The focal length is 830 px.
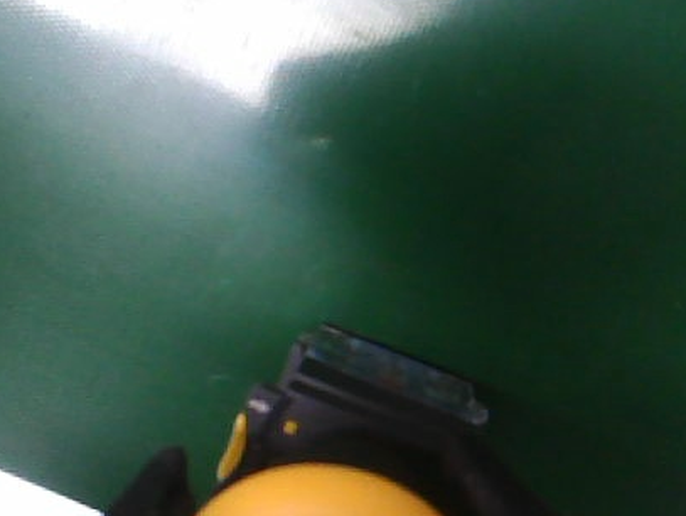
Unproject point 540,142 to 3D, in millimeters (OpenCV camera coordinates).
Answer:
(36, -21, 154)

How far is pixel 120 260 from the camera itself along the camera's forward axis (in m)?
0.162

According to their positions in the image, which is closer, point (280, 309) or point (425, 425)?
point (425, 425)

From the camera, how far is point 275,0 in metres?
0.152

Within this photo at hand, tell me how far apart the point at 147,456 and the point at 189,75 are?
0.077m

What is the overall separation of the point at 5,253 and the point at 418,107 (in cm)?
8.5

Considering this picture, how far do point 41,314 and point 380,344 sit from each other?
6.8 centimetres

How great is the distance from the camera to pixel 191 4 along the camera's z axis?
152 millimetres

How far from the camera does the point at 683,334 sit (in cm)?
16.0

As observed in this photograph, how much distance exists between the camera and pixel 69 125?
15.7 centimetres

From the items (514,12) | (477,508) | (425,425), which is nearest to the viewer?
(477,508)

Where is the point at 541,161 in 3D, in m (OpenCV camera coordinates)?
(0.036, -0.018, 0.155)

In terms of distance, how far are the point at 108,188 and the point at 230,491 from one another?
0.085 meters

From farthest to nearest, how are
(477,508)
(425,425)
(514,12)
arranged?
(514,12)
(425,425)
(477,508)

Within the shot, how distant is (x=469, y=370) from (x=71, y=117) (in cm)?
9.0

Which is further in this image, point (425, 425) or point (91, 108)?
point (91, 108)

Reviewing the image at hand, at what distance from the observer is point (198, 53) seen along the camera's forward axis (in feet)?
0.505

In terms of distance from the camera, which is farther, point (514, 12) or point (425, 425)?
point (514, 12)

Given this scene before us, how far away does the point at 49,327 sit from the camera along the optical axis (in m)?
0.165

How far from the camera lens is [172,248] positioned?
0.527ft

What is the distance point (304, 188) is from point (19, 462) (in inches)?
3.26

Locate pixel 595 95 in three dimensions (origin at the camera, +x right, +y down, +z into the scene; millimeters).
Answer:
(45, -29, 152)

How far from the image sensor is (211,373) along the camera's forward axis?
0.165 m
